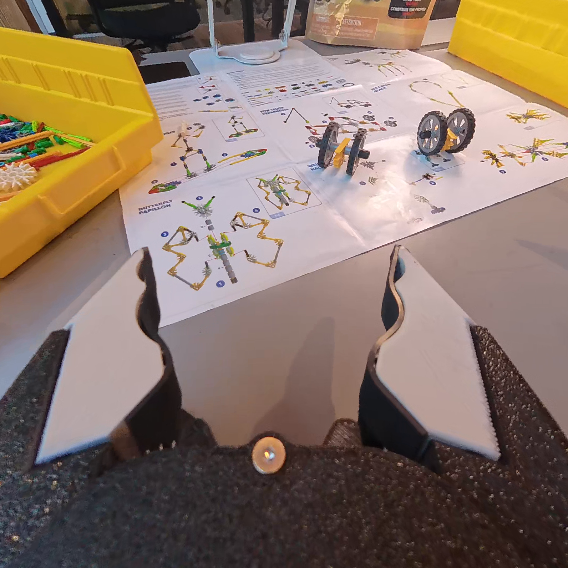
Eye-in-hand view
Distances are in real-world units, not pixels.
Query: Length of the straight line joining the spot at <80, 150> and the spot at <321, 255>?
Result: Somewhere around 307 mm.
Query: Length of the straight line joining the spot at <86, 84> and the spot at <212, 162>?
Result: Somewhere around 142 mm.
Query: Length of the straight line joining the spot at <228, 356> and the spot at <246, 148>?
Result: Somewhere around 257 mm.
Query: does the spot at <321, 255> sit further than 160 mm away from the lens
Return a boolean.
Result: true
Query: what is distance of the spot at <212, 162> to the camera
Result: Somewhere near 321 mm.
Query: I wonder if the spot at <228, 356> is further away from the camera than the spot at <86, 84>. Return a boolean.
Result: false
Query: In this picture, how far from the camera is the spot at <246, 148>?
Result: Looks like 338 mm.
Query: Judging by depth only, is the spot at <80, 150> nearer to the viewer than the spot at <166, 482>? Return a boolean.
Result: false
